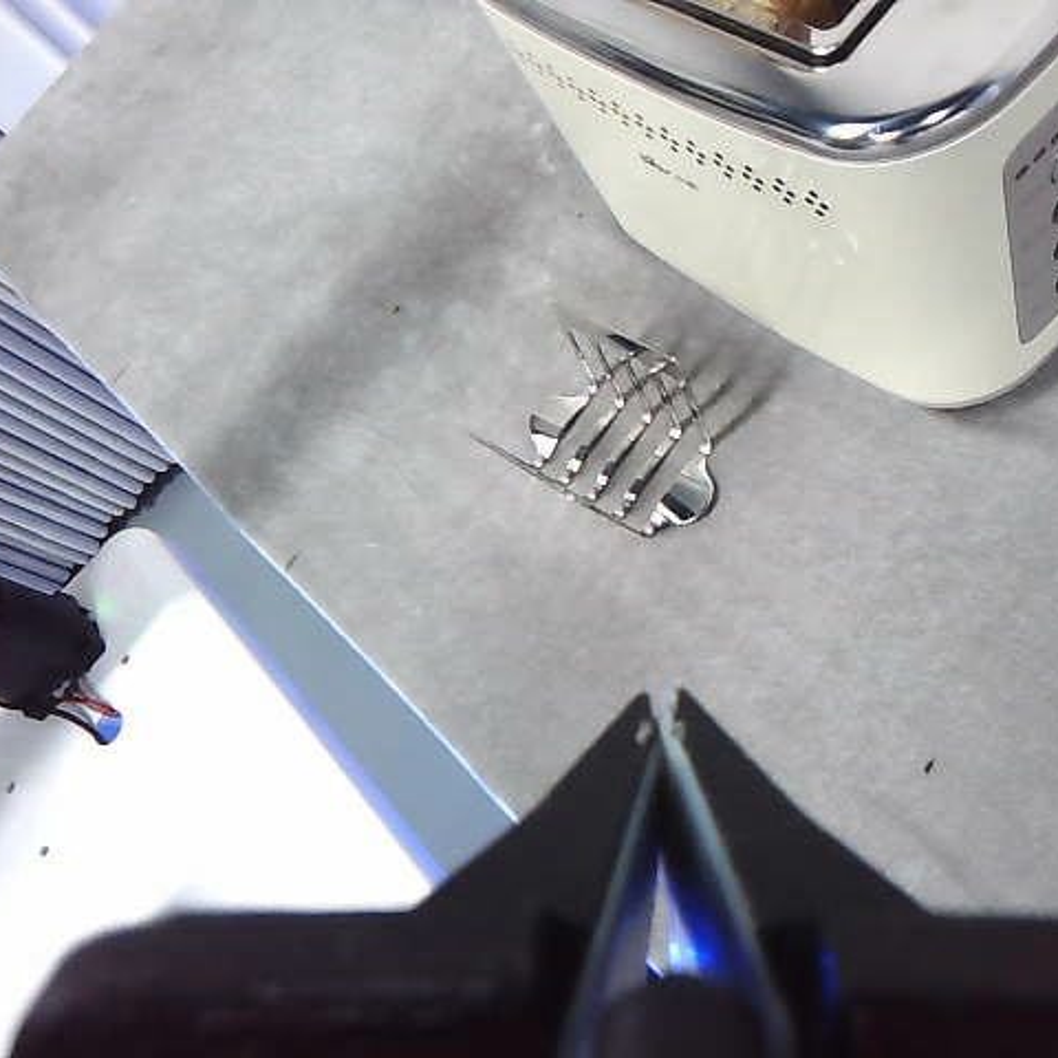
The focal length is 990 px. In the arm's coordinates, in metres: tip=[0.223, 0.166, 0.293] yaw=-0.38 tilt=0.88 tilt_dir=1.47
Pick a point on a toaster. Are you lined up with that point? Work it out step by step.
Toaster: at (918, 186)
Where the gripper would land if lowered straight down: (899, 936)
Offset right in the image ≈ 0.040 m
Offset up in the image ≈ 0.191 m
Image right, in the arm's axes = (cos(yaw), sin(yaw)) = (cos(-0.38), sin(-0.38)) = (0.929, -0.371)
Image up, in the arm's axes = (-sin(yaw), cos(yaw)) = (0.371, 0.929)
Move = offset right * image right + offset up * image up = 0.040 * (0.929, -0.371) + 0.191 * (0.371, 0.929) = (0.108, 0.163) m
New position = tip + move = (0.223, 0.166) + (0.108, 0.163) = (0.331, 0.329) m
Length of the move = sqrt(0.108^2 + 0.163^2) = 0.196 m
Lined up (within 0.02 m)? 0.196 >= 0.02, so no
